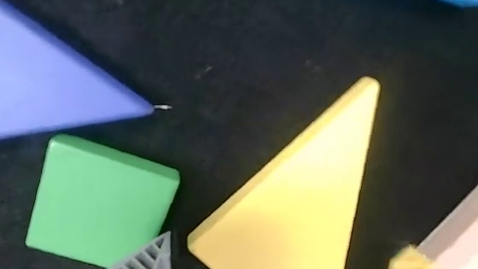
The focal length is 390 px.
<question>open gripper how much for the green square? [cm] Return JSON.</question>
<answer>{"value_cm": 3.6}</answer>
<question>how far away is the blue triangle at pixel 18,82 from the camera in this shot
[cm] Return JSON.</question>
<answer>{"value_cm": 9.5}</answer>
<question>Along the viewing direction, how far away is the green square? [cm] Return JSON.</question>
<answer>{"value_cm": 11.2}</answer>
